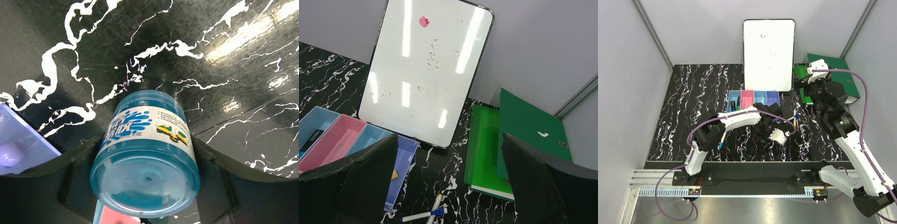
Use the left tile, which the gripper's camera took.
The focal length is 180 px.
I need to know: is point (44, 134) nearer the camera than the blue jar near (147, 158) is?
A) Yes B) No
B) No

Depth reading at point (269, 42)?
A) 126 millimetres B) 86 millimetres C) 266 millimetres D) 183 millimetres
A) 126 millimetres

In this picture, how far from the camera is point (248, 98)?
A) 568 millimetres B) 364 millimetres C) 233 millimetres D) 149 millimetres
D) 149 millimetres

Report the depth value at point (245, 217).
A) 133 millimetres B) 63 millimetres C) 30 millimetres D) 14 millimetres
B) 63 millimetres

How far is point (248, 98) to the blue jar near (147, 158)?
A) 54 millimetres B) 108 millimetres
B) 108 millimetres

